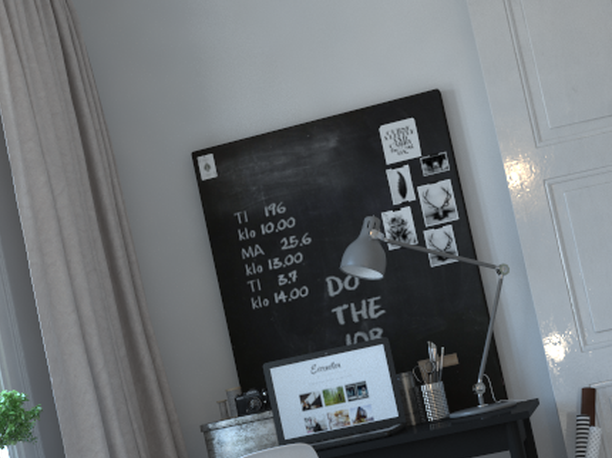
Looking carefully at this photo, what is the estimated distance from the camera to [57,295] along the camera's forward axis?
158 inches

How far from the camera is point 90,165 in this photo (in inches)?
180

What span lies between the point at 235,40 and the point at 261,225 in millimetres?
710

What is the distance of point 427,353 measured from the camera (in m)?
4.49

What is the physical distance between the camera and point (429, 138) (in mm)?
4549

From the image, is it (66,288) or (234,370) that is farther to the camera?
(234,370)

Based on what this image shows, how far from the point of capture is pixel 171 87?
15.9ft

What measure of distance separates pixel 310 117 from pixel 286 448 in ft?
5.59

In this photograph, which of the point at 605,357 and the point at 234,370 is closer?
the point at 605,357

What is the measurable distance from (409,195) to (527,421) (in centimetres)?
92

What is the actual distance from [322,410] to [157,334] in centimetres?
86

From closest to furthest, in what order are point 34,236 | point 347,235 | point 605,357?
point 34,236
point 605,357
point 347,235

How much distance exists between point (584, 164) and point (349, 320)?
3.27 ft

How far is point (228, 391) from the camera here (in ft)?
14.5

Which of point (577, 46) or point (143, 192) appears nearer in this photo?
point (577, 46)

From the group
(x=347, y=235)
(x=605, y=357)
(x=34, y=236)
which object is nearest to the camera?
(x=34, y=236)

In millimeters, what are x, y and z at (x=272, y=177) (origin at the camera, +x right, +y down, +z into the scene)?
(-122, -189, 4671)

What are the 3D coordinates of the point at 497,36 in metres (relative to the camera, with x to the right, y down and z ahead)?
(0.66, -0.66, 4.41)

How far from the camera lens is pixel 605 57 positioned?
438cm

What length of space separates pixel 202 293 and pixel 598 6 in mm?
1759

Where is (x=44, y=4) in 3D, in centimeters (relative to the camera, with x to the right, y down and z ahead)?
(-93, -79, 457)

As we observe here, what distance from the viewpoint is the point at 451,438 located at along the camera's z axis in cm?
379

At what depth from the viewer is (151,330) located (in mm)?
4638
